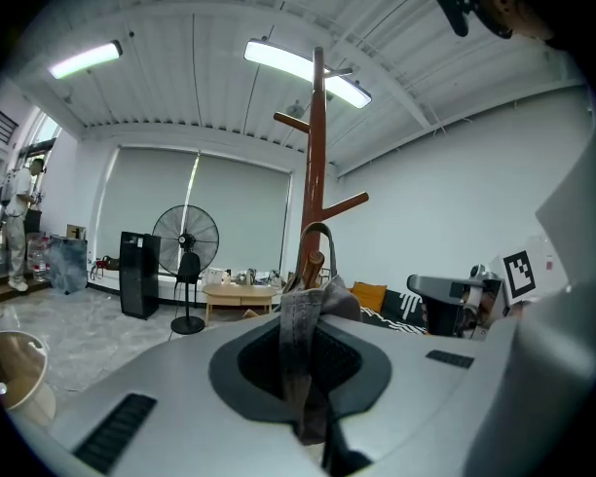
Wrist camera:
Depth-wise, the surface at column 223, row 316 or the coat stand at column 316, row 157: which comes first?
The coat stand at column 316, row 157
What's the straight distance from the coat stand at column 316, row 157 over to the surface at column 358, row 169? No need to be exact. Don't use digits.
Two hundred ninety-four centimetres
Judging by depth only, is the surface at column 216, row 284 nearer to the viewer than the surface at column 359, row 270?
Yes
